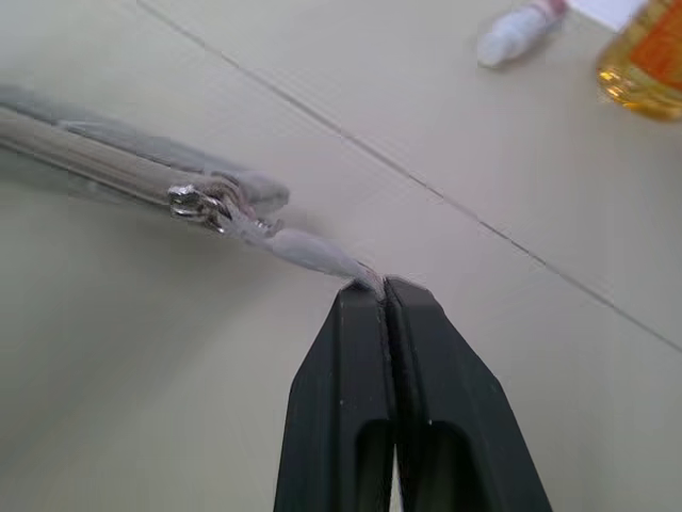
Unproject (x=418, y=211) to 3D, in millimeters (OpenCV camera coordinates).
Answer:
(54, -29, 276)

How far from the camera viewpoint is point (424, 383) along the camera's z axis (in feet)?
0.202

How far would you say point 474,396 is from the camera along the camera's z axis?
0.062 metres

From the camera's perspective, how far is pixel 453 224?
277 millimetres

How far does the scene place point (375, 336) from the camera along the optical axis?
7.0 centimetres

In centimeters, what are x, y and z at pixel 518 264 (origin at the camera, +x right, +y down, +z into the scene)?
(11.8, 0.5, 27.1)

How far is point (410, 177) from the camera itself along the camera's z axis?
29.5 cm

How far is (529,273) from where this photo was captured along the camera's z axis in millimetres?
269

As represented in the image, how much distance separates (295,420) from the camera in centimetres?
6.0

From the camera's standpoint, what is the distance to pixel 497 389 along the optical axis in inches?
2.52

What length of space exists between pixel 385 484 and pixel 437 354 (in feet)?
0.068
